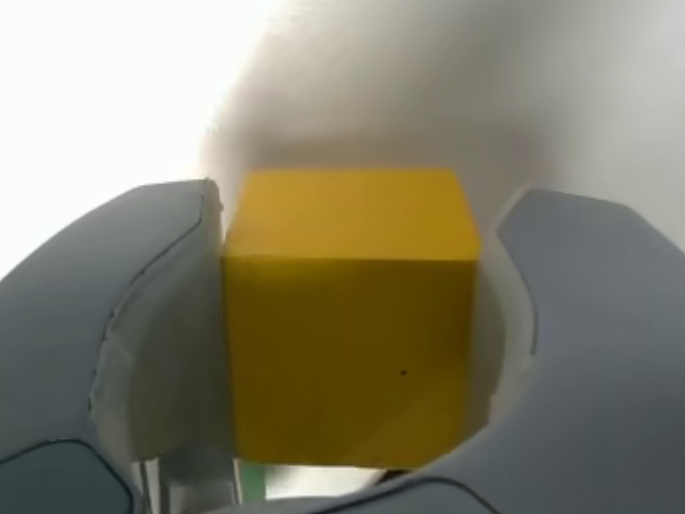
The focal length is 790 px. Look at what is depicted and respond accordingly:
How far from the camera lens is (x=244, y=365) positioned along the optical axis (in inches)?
4.72

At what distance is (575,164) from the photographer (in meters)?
0.195

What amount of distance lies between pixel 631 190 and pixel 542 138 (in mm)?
26

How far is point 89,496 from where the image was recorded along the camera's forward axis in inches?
2.67

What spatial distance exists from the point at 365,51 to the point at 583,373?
4.64 inches

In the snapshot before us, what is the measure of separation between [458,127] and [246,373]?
92 mm

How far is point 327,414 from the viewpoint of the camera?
0.123m

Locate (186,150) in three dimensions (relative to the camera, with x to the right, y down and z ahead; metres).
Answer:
(-0.037, -0.025, 0.183)

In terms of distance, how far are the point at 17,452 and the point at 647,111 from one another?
0.542 ft

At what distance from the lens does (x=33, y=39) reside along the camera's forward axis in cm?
17.1

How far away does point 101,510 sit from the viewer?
0.067 metres

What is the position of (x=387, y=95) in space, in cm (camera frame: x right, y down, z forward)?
(1.0, -3.7, 18.3)

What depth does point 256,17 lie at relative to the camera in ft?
0.568

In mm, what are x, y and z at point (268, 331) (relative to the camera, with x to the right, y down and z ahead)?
(-11, 11, 117)

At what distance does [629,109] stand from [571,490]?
0.146 metres

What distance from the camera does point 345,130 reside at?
7.29 inches

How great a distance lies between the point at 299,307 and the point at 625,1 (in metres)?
0.110

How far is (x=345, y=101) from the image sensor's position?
7.19 inches
